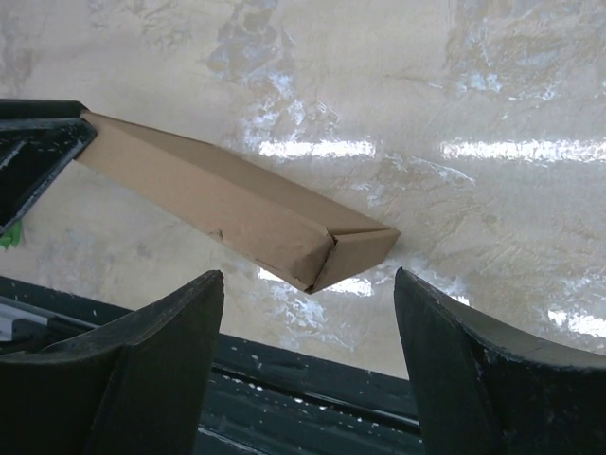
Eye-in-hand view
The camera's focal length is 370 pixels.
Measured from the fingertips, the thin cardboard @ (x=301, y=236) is 1.2 inches away.
